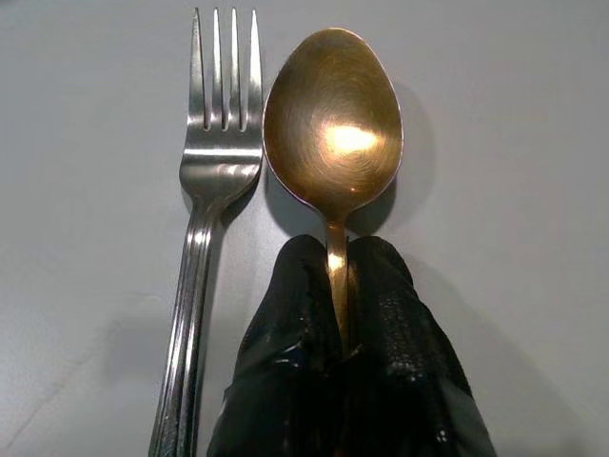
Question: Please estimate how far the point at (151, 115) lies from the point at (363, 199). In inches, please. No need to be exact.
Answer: The distance is about 3 in.

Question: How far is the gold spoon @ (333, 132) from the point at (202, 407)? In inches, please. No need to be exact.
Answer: Approximately 3 in.

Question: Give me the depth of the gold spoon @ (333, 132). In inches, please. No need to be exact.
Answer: Its depth is about 4 in.

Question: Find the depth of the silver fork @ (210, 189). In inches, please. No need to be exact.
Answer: Around 4 in.

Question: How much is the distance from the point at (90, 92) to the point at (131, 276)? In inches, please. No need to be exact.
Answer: I'd say 3 in.

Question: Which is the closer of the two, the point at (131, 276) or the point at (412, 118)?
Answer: The point at (131, 276), I think.

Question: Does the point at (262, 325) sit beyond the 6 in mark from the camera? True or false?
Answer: false

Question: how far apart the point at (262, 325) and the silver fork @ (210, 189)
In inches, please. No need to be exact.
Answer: I get 2 in.

